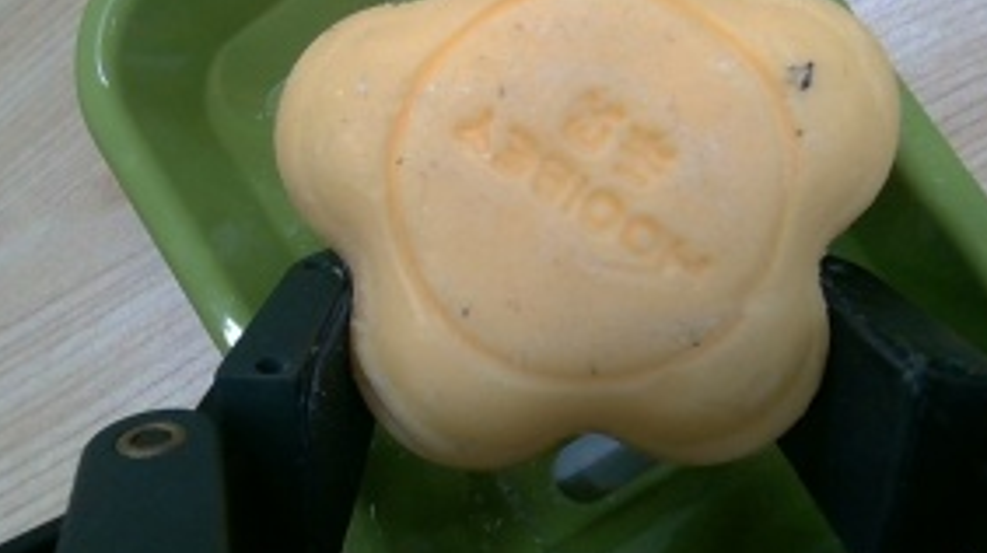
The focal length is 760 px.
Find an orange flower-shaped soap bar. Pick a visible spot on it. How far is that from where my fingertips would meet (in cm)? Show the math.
Where the fingertips would meet: at (561, 304), depth ~ 11.2 cm
Orange flower-shaped soap bar: at (589, 134), depth ~ 6.7 cm
Forward = object depth - fingertip depth = 6.7 - 11.2 = -4.5 cm
Right of the fingertips ~ -0.1 cm
Down from the fingertips ~ -1.6 cm
Total distance = sqrt(forward**2 + right**2 + down**2) = sqrt((-4.5)**2 + (-0.1)**2 + (-1.6)**2) = 4.8 cm
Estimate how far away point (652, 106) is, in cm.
6.6
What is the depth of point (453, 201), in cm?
6.9
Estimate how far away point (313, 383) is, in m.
0.071
